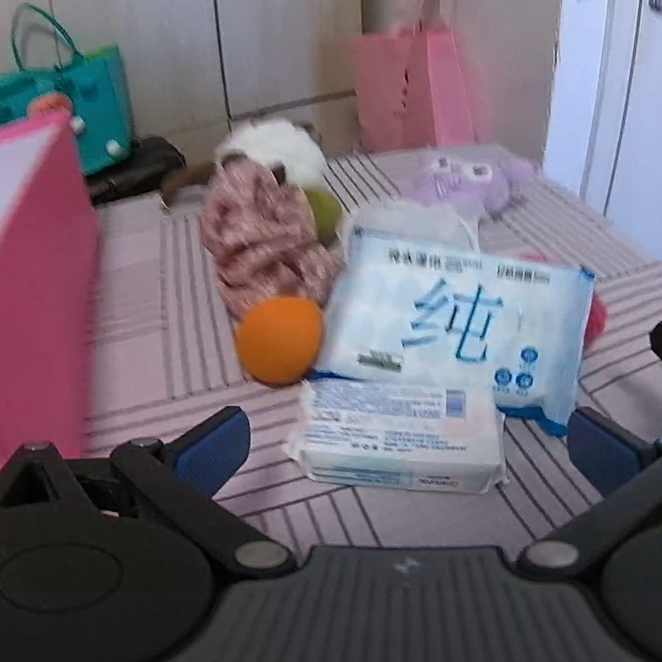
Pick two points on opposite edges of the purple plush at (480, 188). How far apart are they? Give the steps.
True size ≈ 8.6 cm
Edges: (408, 185), (520, 191)
Size in pixels = √((520 − 408)² + (191 − 185)²) = 112 px
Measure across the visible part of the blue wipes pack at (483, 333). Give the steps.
True size ≈ 12.8 cm
Edges: (329, 301), (581, 354)
Size in pixels = √((581 − 329)² + (354 − 301)²) = 258 px
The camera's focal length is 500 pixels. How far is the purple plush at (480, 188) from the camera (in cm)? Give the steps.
Distance = focal length × true size ÷ size in pixels = 500 × 8.6 ÷ 112 = 38.4 cm
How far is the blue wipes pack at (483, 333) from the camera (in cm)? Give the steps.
Distance = focal length × true size ÷ size in pixels = 500 × 12.8 ÷ 258 = 24.8 cm
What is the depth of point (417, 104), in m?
0.81
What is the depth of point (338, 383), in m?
0.21
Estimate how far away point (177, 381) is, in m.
0.24
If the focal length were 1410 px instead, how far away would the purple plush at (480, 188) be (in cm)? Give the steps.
Distance = focal length × true size ÷ size in pixels = 1410 × 8.6 ÷ 112 = 108.3 cm
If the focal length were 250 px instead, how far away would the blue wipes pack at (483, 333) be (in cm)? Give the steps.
Distance = focal length × true size ÷ size in pixels = 250 × 12.8 ÷ 258 = 12.4 cm
